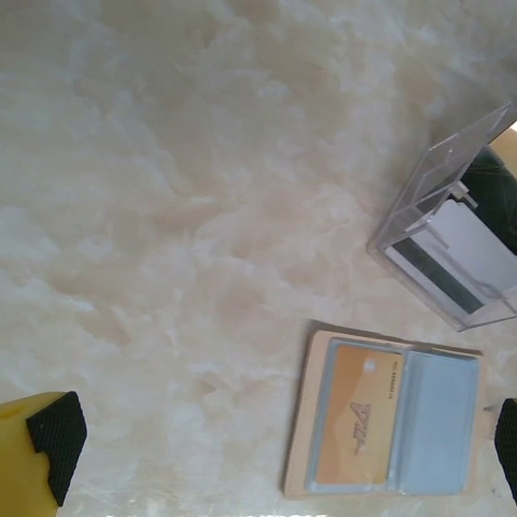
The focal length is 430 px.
the gold card located at (x=366, y=376) forward separation from the fingertips along the tool axis ... 15 cm.
end effector lateral offset to the gold card located at (x=366, y=376) ... Right by 5 cm.
